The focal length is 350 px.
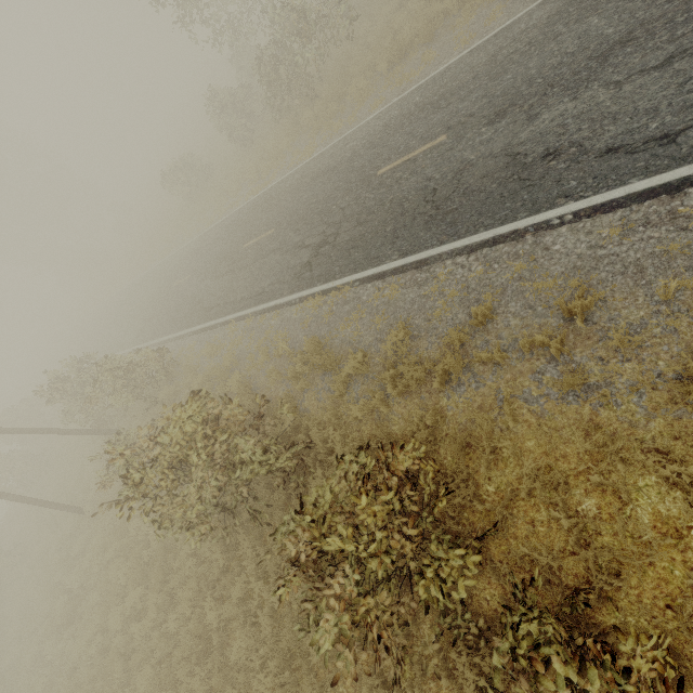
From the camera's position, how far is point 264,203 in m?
16.1

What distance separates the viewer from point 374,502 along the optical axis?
4273mm

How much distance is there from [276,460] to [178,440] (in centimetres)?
196

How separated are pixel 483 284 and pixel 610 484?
13.0 ft

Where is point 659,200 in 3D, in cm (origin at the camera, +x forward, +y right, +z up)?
(541, 489, 227)

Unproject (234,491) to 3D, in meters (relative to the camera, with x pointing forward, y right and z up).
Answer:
(6.89, -2.23, -2.87)

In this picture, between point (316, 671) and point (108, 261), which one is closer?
point (316, 671)

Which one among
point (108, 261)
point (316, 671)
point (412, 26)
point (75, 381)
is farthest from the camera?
point (108, 261)

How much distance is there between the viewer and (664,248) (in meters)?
5.14

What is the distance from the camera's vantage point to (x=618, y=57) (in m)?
6.65

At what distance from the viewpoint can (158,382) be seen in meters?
15.1

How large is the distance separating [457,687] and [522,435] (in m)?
3.60

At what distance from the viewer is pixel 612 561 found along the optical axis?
4211mm

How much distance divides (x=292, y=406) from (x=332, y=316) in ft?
8.81

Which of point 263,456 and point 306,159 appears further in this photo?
point 306,159

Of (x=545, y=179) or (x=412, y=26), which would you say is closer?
(x=545, y=179)

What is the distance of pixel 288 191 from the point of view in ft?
48.4

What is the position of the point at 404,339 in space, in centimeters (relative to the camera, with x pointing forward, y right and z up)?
(769, 129, 16)

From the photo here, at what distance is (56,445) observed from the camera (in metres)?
22.4

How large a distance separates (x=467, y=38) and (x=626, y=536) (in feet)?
45.2

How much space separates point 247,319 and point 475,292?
8383 mm

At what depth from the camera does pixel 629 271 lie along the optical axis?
17.5 feet

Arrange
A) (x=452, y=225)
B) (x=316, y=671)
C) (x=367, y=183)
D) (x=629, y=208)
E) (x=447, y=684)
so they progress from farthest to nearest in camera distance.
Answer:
(x=367, y=183) > (x=452, y=225) > (x=316, y=671) > (x=629, y=208) > (x=447, y=684)
